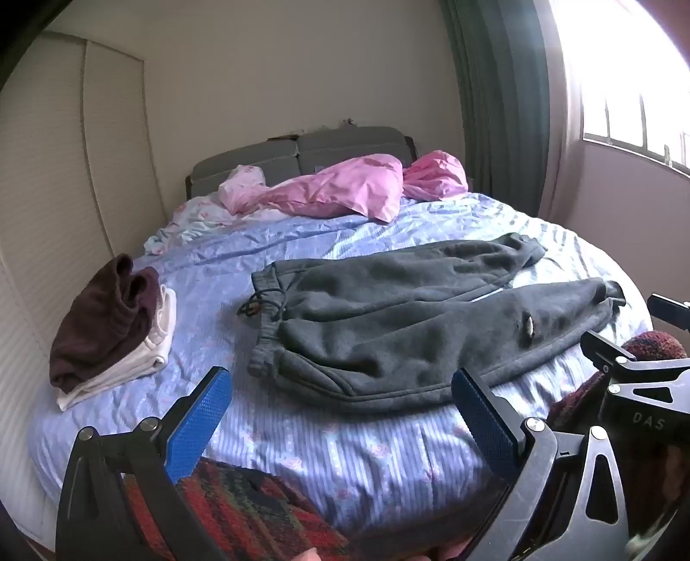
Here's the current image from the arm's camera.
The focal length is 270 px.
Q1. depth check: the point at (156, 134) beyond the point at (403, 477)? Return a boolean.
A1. True

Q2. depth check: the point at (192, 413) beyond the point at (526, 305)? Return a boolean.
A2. False

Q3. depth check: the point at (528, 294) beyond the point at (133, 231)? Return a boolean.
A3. False

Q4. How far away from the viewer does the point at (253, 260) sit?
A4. Around 65.2 cm.

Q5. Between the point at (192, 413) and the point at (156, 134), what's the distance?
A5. Around 269.9 cm.

